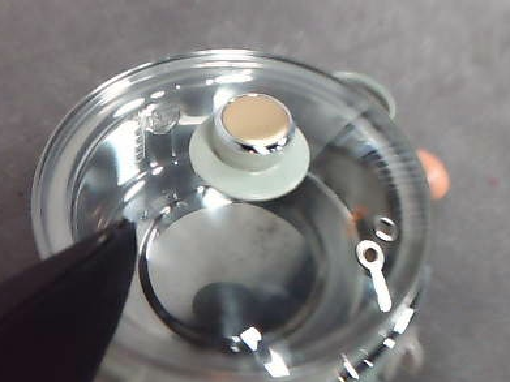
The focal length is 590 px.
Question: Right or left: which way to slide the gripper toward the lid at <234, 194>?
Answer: Left

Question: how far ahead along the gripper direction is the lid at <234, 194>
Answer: 18.0 cm

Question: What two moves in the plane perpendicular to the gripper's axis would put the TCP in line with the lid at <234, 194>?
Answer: Left by 5.7 cm / down by 8.6 cm

